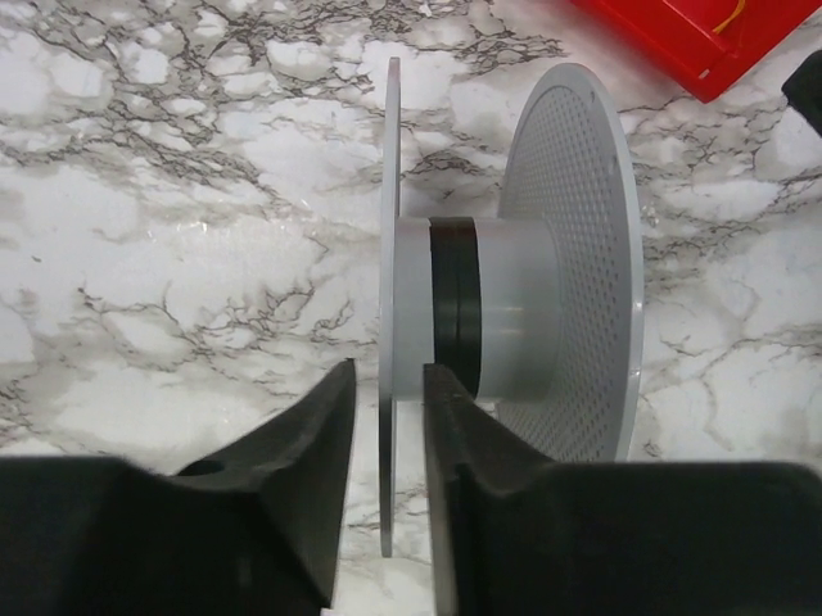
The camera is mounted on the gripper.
[request] To drag the grey spool located at (560, 253) across to the red tray located at (707, 44), does it go up or down in the image?
[reply] up
[request] Against the white perforated disc located at (569, 173), is the red tray located at (707, 44) down or up in the picture?
[reply] up
[request] To reach the grey spool located at (560, 253), does the red tray located at (707, 44) need to go left or right, judging by the image?
[reply] left
[request] Which horizontal direction must the white perforated disc located at (569, 173) itself travel to be centred in the picture?
[reply] left
[request] is the red tray located at (707, 44) closer to the camera than the grey spool located at (560, 253) or farther? one word please
[reply] farther
[request] When the white perforated disc located at (569, 173) is the comparison point, does the red tray located at (707, 44) sit closer to the camera or farther from it?
[reply] farther
